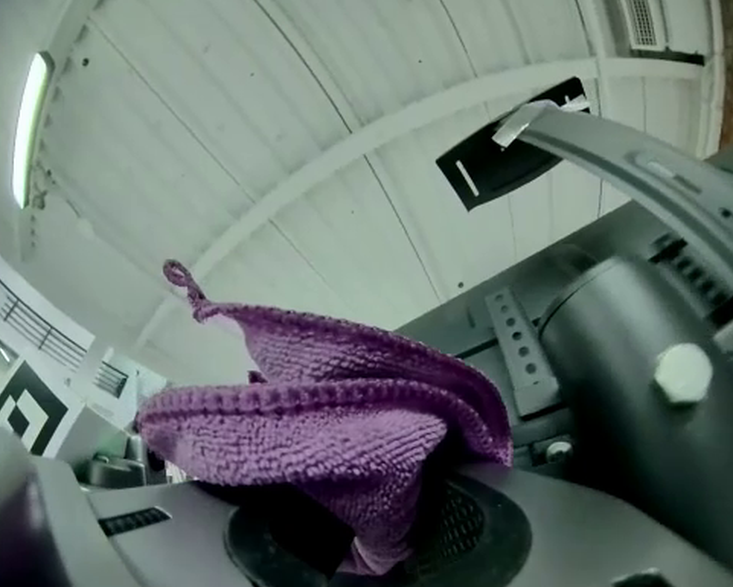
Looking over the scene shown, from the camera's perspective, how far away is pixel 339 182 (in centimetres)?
132.7

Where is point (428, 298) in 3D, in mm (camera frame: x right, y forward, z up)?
(533, 1922, -32)

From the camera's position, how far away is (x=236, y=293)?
73.37 inches

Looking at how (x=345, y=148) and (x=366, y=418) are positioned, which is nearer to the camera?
(x=366, y=418)

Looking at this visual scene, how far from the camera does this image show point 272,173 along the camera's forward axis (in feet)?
4.223

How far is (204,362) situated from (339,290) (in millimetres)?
2022

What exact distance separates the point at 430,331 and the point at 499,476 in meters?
0.256

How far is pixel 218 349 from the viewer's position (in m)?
2.280

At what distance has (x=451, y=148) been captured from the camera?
11.79 inches

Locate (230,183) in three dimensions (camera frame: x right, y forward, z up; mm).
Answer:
(-841, 1307, 700)

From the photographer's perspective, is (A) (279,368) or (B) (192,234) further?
(B) (192,234)

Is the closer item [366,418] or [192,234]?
[366,418]

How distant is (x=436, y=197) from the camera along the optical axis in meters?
1.376

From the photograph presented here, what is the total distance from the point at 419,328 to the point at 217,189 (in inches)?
63.28

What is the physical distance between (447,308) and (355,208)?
4.125 feet

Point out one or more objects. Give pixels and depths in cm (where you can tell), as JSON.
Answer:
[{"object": "bolt", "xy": [681, 372]}, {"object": "cloth", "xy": [331, 410], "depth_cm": 5.9}]

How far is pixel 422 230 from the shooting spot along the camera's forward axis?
1537 millimetres

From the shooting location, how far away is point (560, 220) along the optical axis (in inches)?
53.81
